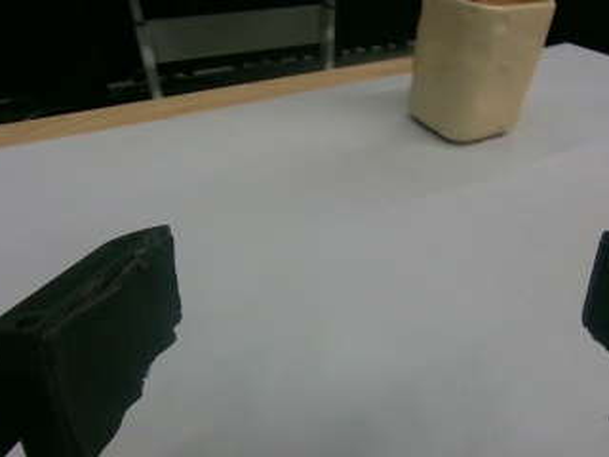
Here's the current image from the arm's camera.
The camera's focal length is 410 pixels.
**Question:** what's the real distance point (444, 25) to point (139, 404)
Report lengths in centimetres. No need to be exact.
**Answer:** 32

**Question:** Checking: how far is point (604, 219) from point (400, 318), in centimetres? No need to be exact.
**Answer:** 18

**Question:** Which one is less deep in the scene, point (320, 58) or point (139, 404)?
**Answer:** point (139, 404)

**Question:** Please report the distance between the lens and point (335, 330). Report lengths in centimetres. No need to be exact.
**Answer:** 20

**Question:** From point (335, 330), how far is point (320, 58), in centimetres? No need to be exact.
**Answer:** 179

**Question:** Seen from the camera, which is farther off, point (400, 318) or point (604, 219)?
**Answer:** point (604, 219)

**Question:** Which is at less depth: point (351, 273) or point (444, 25)?
**Answer:** point (351, 273)

